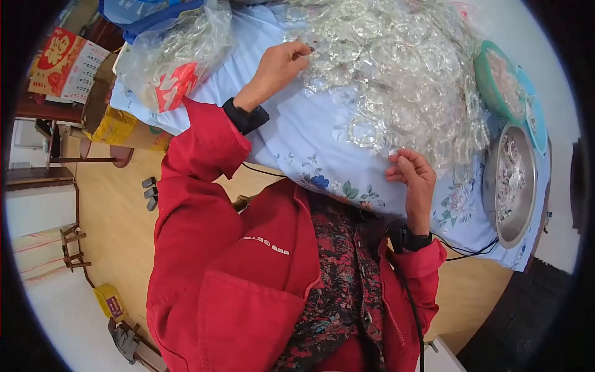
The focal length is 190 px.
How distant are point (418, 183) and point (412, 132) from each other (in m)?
0.112

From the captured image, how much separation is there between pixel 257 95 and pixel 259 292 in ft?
0.833

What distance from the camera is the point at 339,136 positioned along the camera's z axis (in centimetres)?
35.3

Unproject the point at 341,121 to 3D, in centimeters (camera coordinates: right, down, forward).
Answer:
(8.7, -12.4, 35.0)

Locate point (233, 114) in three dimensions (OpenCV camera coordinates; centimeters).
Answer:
(-9.3, -10.3, 25.7)

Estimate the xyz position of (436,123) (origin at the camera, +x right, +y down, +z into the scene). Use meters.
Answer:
(0.277, -0.121, 0.285)

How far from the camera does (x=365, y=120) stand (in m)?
0.338

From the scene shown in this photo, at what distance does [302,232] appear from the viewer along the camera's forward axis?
9.76 inches

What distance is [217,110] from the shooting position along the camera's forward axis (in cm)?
25.0

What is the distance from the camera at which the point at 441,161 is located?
31.3 cm

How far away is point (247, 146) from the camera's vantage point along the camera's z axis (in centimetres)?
29.0

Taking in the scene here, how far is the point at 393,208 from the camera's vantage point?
353 millimetres

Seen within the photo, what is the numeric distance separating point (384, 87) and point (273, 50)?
8.84 inches

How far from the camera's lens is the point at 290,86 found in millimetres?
346

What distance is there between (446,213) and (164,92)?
2.237 feet

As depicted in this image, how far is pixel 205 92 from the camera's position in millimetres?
367

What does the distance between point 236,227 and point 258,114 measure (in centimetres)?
20.3

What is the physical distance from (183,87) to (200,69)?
5.6 cm
